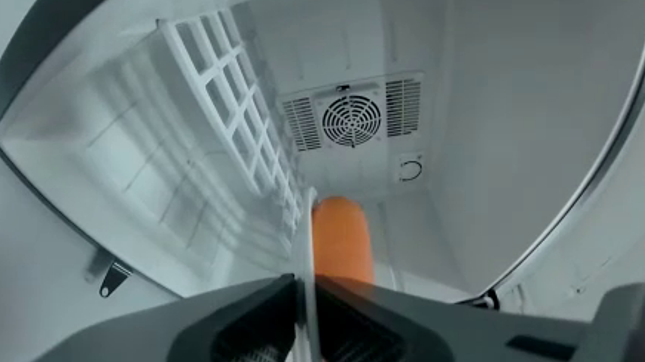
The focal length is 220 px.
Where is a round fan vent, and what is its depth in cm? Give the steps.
Location: (352, 117)
Edges: (323, 121), (379, 121)
Size in pixels = 379 − 323 = 56 px
True size ≈ 7.9 cm
Distance = focal length × true size / size in pixels = 220 × 7.9 / 56 = 31.0 cm
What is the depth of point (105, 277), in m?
0.19
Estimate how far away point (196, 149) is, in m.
0.34
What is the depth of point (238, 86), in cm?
15.4
